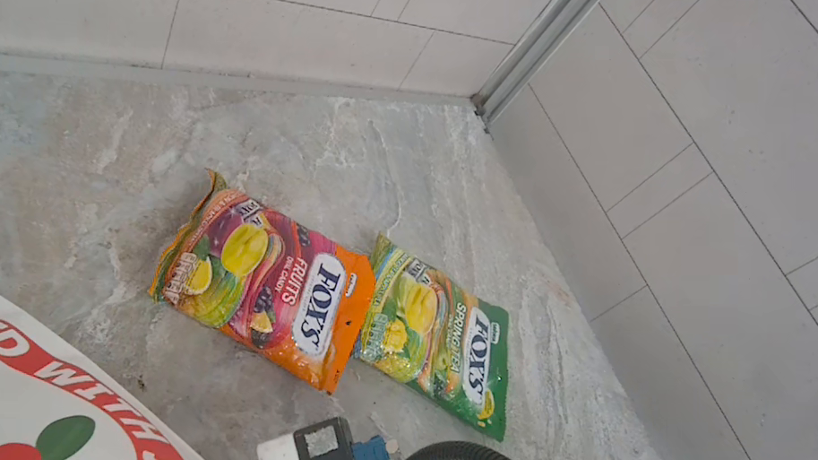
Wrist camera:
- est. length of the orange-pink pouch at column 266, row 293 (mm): 162
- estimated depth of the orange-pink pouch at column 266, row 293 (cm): 46.8
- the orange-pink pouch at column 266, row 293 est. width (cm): 11.0
